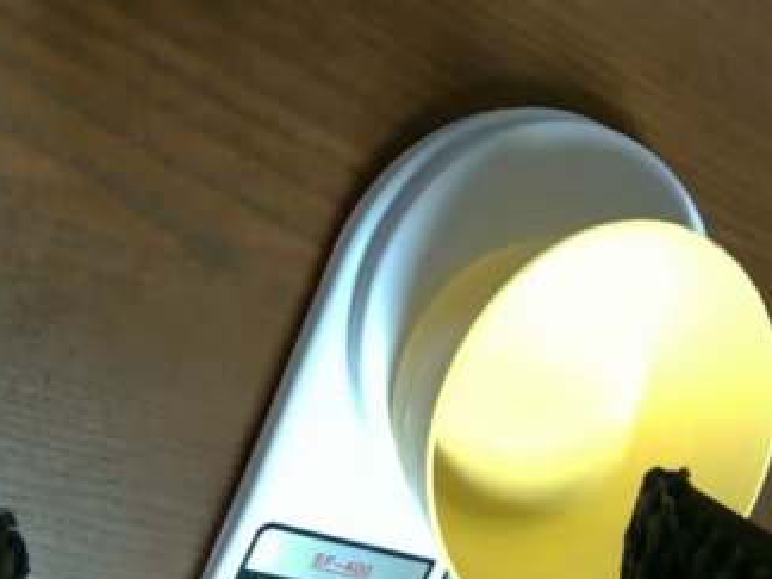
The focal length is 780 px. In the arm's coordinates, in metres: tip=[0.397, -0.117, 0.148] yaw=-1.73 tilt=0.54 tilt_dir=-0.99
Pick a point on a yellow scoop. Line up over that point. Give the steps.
Yellow scoop: at (611, 377)
Going straight down, the gripper lands at: (113, 323)
Offset right in the image ≈ 0.157 m
Offset up in the image ≈ -0.022 m
Image right, in the arm's axes = (cos(yaw), sin(yaw)) = (cos(-1.73), sin(-1.73)) = (-0.159, -0.987)
Image up, in the arm's axes = (-sin(yaw), cos(yaw)) = (0.987, -0.159)
Move = offset right · image right + offset up · image up = 0.157 · (-0.159, -0.987) + (-0.022) · (0.987, -0.159) = (-0.047, -0.151) m
New position = tip + move = (0.397, -0.117) + (-0.047, -0.151) = (0.350, -0.268) m
Length of the move = √((-0.047)² + (-0.151)²) = 0.158 m
Lined up before moving (within 0.02 m)? 0.158 ≥ 0.02, so no
